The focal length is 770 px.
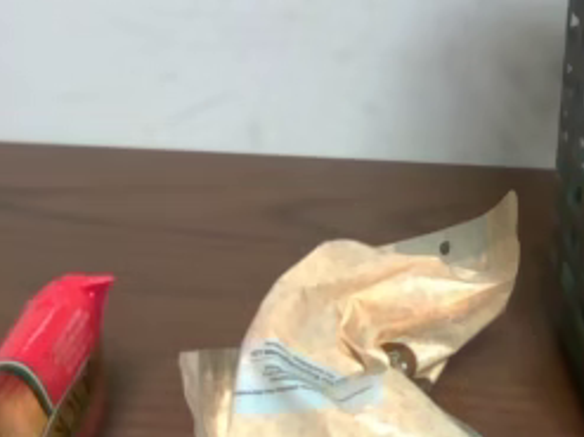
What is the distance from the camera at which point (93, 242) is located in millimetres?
510

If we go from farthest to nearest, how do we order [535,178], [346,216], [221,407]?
[535,178] → [346,216] → [221,407]

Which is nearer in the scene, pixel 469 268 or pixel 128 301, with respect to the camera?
pixel 469 268

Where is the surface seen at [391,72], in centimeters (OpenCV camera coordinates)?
(7.8, -11.3, 59.7)

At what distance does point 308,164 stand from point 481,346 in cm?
25.8

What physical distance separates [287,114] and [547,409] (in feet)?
1.118

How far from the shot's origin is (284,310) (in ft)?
1.124

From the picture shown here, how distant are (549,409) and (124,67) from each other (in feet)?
1.370

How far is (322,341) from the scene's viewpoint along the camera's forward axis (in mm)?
340

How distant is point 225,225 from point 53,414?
26.0 centimetres

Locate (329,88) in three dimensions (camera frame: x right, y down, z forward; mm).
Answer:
(31, -101, 609)

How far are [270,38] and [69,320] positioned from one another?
34.7 cm

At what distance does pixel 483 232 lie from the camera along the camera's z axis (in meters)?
0.376

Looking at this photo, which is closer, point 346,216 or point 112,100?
point 346,216

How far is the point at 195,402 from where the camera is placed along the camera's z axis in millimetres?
312

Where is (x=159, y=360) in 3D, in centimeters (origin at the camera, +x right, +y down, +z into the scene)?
(-6.6, 7.3, 40.0)

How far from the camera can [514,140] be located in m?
0.611

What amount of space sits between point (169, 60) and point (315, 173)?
5.52 inches

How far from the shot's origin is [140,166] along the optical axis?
2.026 feet

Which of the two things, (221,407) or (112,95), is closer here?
(221,407)

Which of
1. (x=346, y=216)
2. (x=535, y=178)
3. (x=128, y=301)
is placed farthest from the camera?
(x=535, y=178)

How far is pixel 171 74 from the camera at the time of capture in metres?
0.618

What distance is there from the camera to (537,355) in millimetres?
397
